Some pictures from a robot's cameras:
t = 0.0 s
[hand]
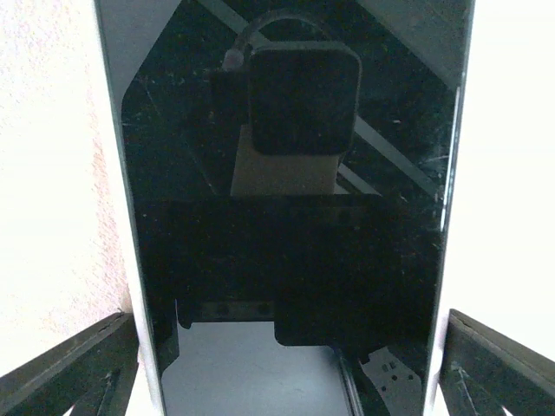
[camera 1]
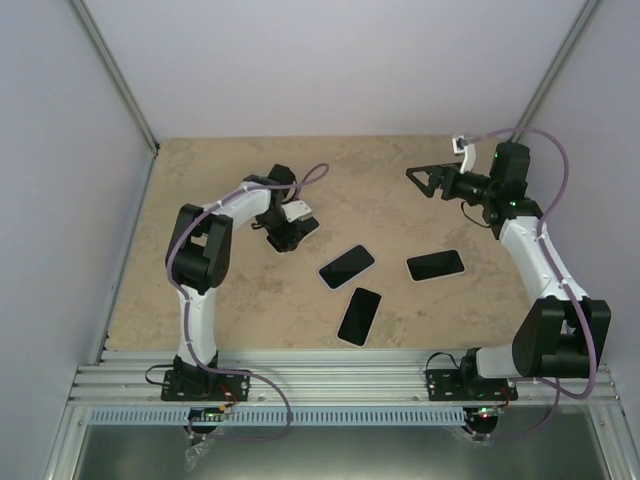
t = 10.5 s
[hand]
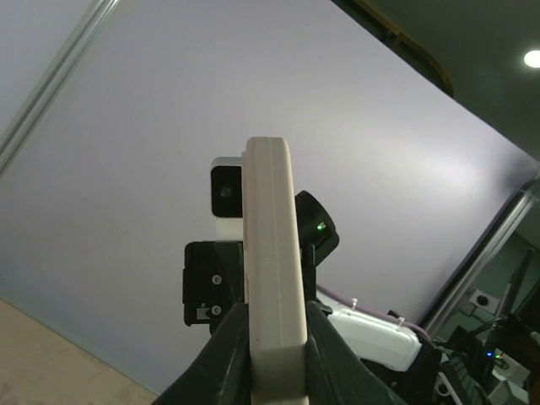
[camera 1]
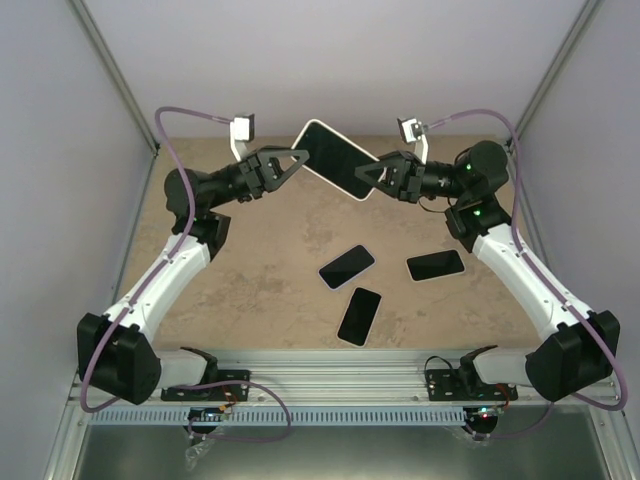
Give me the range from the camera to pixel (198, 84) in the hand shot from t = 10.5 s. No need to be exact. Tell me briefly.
Roughly 73 cm from the viewpoint.

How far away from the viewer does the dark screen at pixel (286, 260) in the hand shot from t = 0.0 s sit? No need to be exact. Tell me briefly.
9 cm, roughly.

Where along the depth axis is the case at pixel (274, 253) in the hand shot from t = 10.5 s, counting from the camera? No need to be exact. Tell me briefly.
Maybe 8 cm.

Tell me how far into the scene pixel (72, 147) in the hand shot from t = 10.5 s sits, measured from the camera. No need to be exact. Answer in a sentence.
I'd estimate 72 cm.

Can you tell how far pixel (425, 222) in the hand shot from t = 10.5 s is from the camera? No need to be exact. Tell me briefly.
Roughly 79 cm.

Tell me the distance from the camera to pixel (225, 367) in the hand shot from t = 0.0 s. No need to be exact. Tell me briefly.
Around 10 cm.

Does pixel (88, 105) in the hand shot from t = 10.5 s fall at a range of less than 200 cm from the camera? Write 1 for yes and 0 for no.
1

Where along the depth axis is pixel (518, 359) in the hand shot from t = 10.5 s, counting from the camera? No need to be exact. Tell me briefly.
159 cm.

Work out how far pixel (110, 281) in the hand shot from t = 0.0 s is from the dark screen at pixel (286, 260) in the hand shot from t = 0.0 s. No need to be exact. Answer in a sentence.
That's roughly 5 cm.

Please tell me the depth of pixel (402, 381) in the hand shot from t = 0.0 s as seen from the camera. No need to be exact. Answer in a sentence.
It's roughly 9 cm from the lens.

